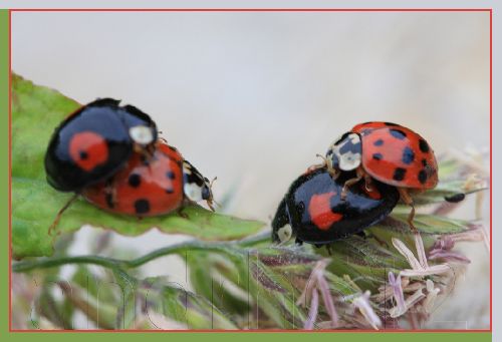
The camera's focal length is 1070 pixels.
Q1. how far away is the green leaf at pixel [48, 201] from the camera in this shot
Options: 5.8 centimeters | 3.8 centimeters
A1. 5.8 centimeters

